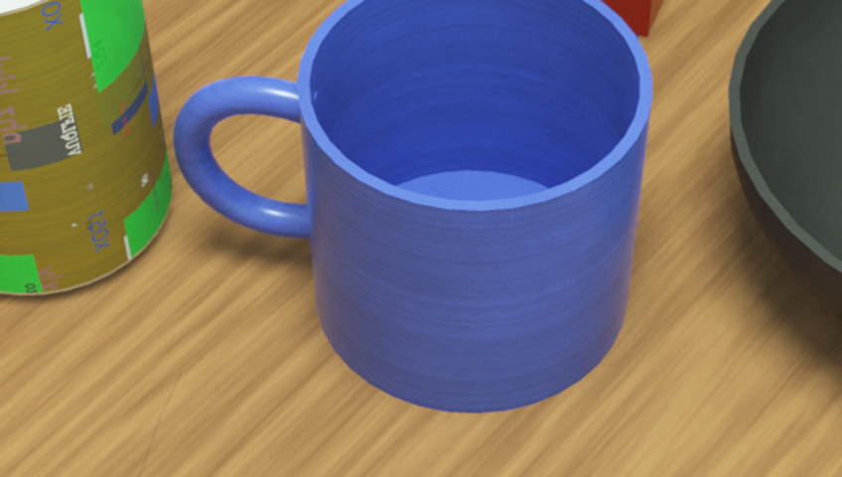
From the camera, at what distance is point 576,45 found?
1.573 ft

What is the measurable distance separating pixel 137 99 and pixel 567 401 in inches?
5.49

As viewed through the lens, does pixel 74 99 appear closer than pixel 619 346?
Yes

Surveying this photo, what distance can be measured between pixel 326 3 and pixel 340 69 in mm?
118

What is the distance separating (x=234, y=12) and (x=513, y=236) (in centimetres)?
19.3

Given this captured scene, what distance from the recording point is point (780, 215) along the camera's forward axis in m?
0.45

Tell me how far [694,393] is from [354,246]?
104mm

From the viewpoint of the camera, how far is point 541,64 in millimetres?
493

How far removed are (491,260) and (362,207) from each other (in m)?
0.03

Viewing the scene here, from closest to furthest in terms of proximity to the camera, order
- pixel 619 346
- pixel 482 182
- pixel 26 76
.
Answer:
1. pixel 26 76
2. pixel 619 346
3. pixel 482 182

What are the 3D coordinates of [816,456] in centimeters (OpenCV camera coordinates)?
(10.2, 5.6, 46.8)

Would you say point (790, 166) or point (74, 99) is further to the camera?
point (790, 166)

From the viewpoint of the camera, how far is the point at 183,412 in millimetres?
479

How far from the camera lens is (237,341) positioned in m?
0.49

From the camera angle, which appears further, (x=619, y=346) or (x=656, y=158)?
(x=656, y=158)

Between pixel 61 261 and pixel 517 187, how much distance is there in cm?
13.3

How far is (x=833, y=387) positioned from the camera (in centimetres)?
48.3

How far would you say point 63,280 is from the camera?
49.9 centimetres

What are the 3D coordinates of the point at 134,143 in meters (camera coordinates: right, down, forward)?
(-0.077, -0.025, 0.485)

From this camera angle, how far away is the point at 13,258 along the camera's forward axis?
0.49 meters

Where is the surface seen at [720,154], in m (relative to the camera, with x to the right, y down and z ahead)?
(0.089, -0.025, 0.540)

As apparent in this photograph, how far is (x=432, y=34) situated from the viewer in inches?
19.27

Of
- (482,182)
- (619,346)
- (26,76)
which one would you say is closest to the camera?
(26,76)
